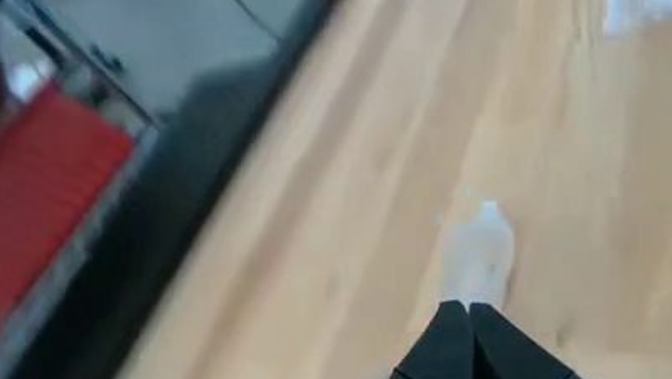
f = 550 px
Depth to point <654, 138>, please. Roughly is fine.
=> It's roughly 262 millimetres from the lens.
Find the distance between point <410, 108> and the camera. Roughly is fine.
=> Approximately 380 millimetres.
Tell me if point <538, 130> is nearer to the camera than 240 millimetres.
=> no
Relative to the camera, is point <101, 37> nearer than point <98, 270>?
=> no
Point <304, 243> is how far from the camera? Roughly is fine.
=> Its depth is about 344 millimetres.
